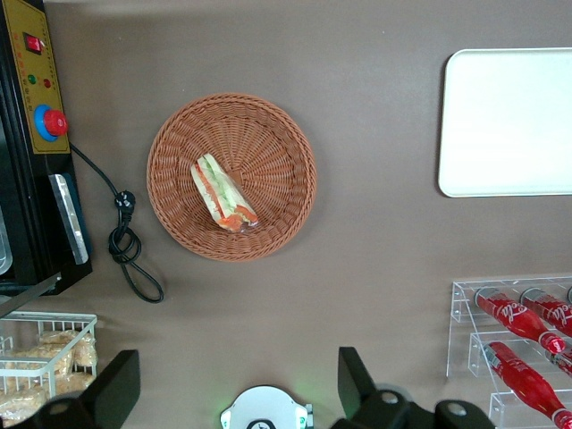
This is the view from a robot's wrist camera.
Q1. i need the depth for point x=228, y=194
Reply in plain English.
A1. Looks like 55.7 cm.

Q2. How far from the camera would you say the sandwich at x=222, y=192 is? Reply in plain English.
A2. About 56.2 cm.

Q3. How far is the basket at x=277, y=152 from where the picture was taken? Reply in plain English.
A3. It's 63.5 cm away.

